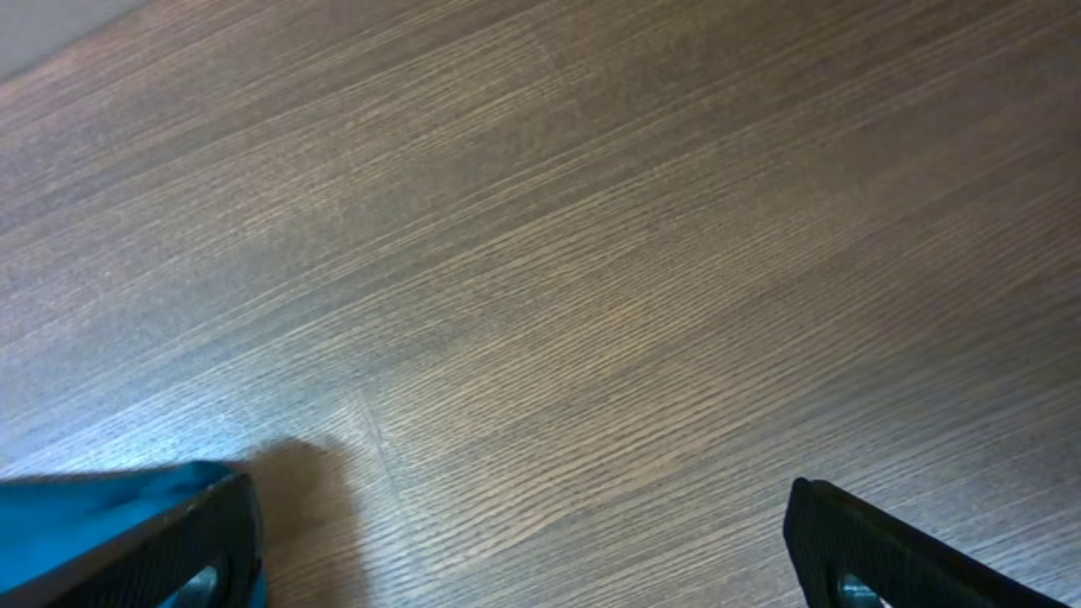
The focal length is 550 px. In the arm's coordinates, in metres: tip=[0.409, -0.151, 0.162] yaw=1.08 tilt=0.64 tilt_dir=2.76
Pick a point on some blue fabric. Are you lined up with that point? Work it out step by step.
Blue fabric: at (61, 517)
Going straight down, the gripper lands at: (566, 448)
Error right in the image ≈ -0.261 m
Error up in the image ≈ -0.038 m
Image right, in the arm's axes = (cos(yaw), sin(yaw)) = (cos(1.08), sin(1.08)) = (0.471, 0.882)
Image up, in the arm's axes = (-sin(yaw), cos(yaw)) = (-0.882, 0.471)
Move = error right × image right + error up × image up = -0.261 × (0.471, 0.882) + (-0.038) × (-0.882, 0.471) = (-0.089, -0.248) m
Target = tip + move = (0.409, -0.151) + (-0.089, -0.248) = (0.320, -0.399) m
Length of the move = √((-0.089)² + (-0.248)²) = 0.263 m
Lined up (within 0.02 m)? 0.263 ≥ 0.02, so no
